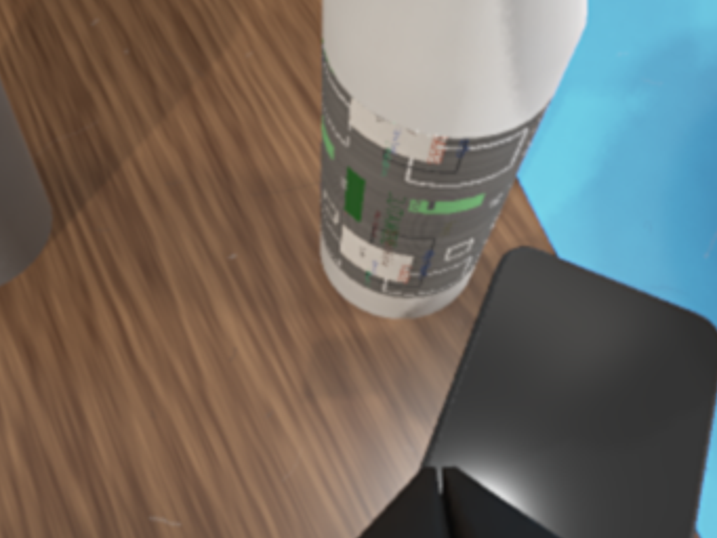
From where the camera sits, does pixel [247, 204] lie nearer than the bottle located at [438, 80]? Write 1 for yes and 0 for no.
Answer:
0
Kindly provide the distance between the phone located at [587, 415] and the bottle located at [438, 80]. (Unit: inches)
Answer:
around 4.4 inches
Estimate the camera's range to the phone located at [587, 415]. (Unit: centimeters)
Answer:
around 17.8 centimeters
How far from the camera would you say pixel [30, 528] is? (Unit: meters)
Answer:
around 0.166 meters
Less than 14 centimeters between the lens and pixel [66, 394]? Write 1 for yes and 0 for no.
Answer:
0
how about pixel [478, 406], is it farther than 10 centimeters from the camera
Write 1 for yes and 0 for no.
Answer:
1
